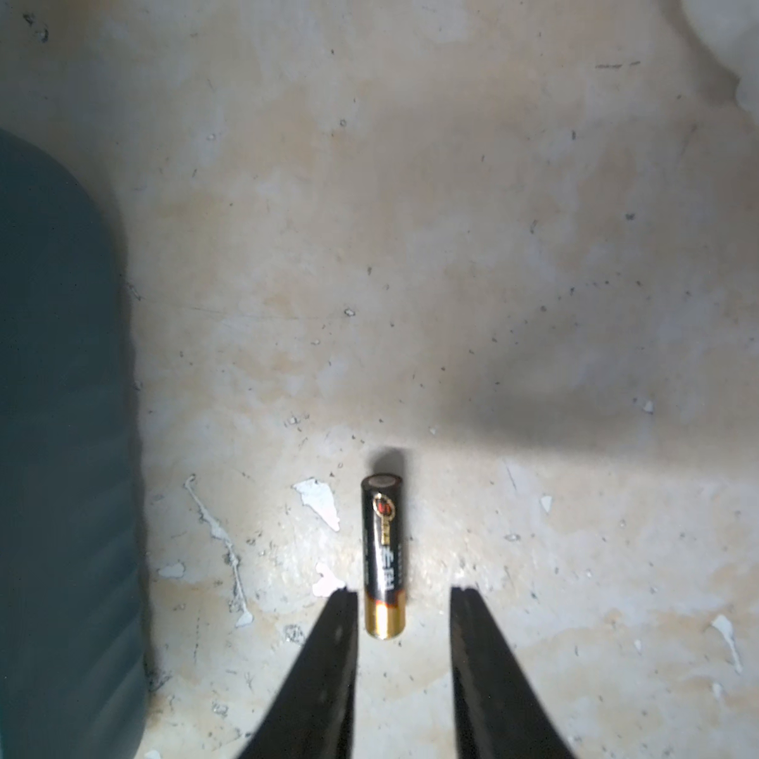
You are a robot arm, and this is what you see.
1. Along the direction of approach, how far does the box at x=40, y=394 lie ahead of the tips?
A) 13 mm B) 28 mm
B
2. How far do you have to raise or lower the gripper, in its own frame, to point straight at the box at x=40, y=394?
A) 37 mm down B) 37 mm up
B
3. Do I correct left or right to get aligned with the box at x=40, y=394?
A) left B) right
A
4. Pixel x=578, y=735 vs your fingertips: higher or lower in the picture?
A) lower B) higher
A
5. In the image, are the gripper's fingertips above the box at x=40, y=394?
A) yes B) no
B
